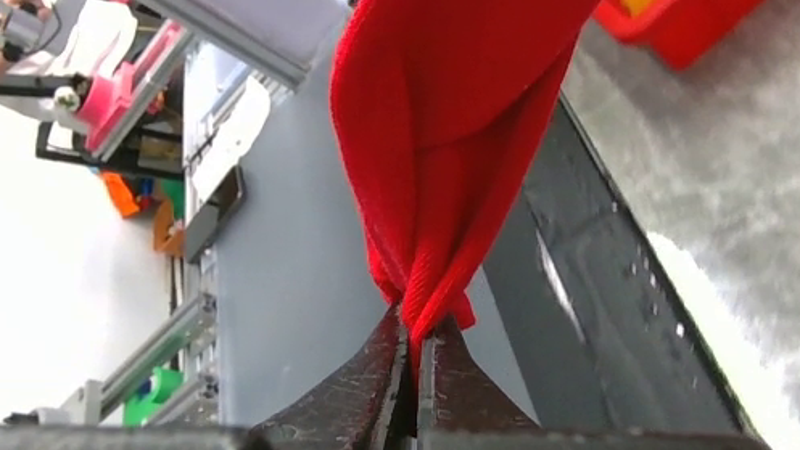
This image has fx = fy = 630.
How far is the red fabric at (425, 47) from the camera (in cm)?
12.9
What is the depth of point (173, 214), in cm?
268.9
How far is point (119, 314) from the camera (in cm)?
241.9
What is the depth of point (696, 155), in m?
0.427
